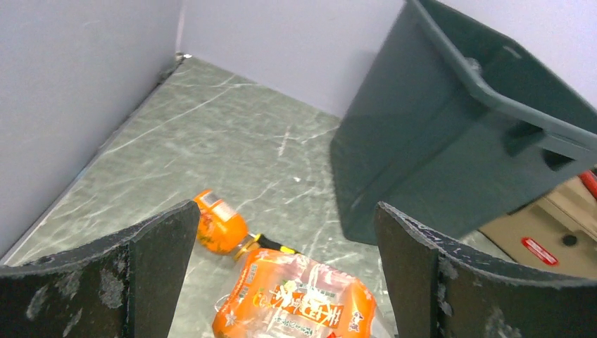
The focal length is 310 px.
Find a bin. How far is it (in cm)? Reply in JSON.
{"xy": [465, 134], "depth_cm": 33.9}
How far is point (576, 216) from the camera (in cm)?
56.5
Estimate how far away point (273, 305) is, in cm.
29.6
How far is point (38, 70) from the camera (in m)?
0.33
